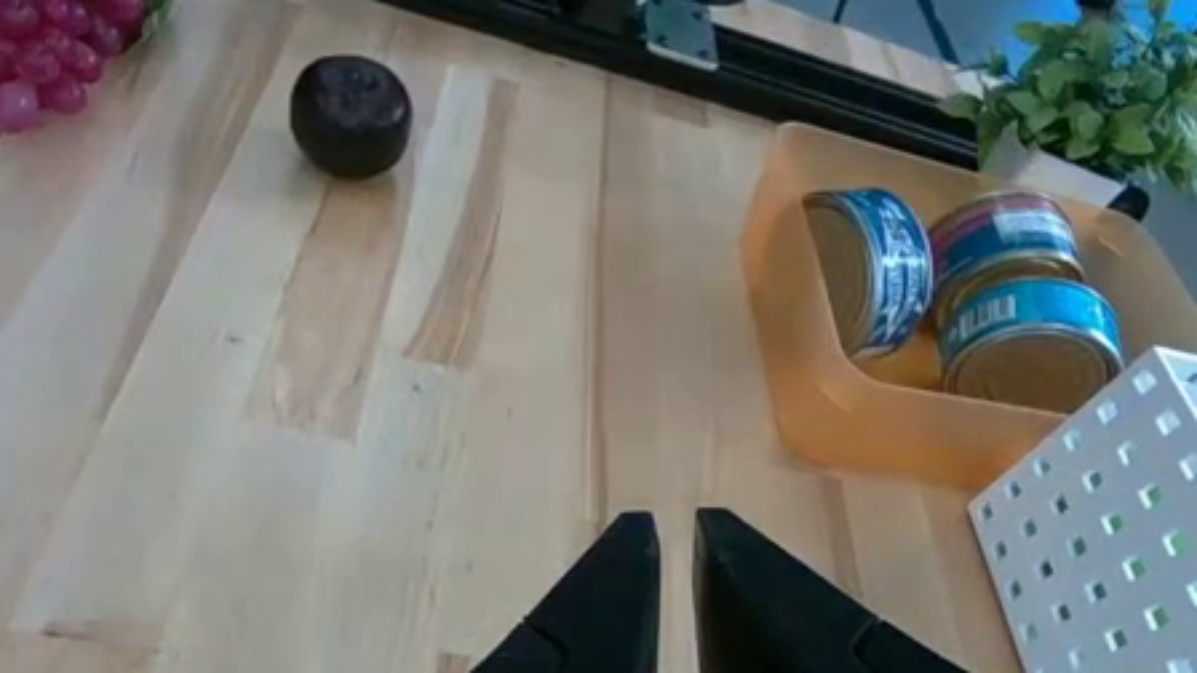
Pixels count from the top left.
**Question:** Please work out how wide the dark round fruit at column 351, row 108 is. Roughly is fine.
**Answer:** 0.05 meters.

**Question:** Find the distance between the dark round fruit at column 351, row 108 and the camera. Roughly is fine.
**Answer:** 0.40 meters.

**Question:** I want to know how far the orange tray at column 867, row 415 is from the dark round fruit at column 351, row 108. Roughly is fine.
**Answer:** 0.27 meters.

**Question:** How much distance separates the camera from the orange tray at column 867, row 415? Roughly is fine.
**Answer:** 0.38 meters.

